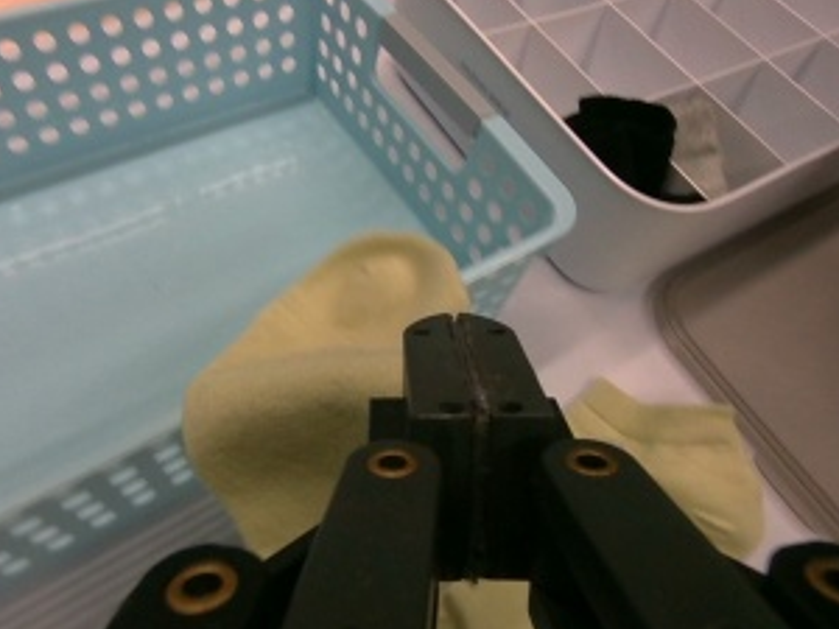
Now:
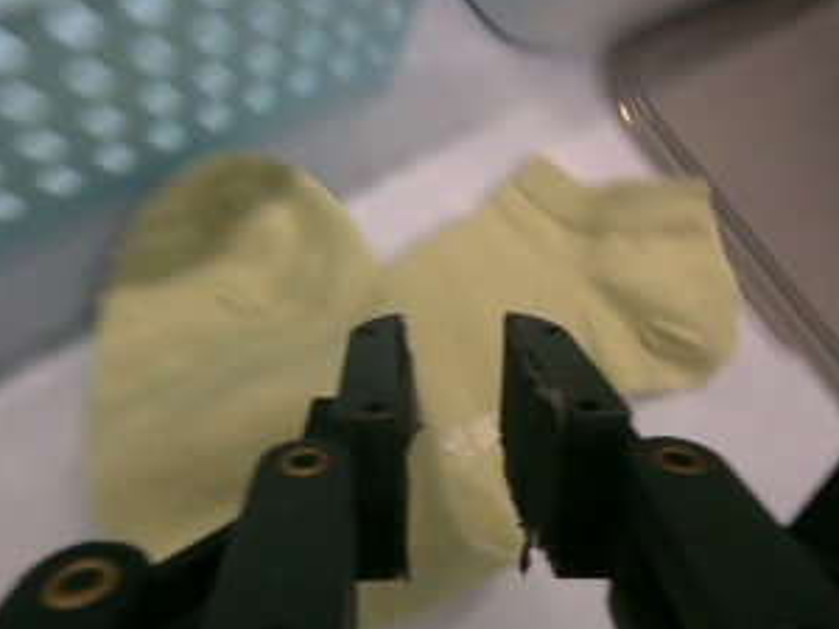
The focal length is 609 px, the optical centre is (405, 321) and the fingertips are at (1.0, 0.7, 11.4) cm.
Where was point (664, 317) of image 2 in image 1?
[705, 510]
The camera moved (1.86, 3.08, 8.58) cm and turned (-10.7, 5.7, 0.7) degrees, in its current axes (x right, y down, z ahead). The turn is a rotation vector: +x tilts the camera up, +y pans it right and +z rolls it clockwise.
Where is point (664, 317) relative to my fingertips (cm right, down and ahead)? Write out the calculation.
Match in image 1: (705, 510)
Lens distortion: small
Without the rotation = (705, 510) rotated by (10.7, -5.7, -0.7) degrees = (625, 383)
Parallax in y = 383 − 317 = 66 px
Pixels from centre = 383 − 321 = 62 px
Depth = (focal length × move down − pixels from centre × move ahead) / parallax = (609 × 3.08 − 62 × 8.58) / 66 = (1875.72 − 531.96) / 66 = 1343.76 / 66 = 20.4 cm
Right of the camera = (x − centre x) × depth / focal length = (664 − 405) × 20.4 / 609 = 8.7 cm
Down from the camera = (y − centre y) × depth / focal length = (317 − 321) × 20.4 / 609 = -0.1 cm
From the fingertips = (right, down, depth) − fingertips = (8.7, -0.1, 20.4) − (1.0, 0.7, 11.4) = (7.7, -0.8, 9.0) cm
Between the fingers? no
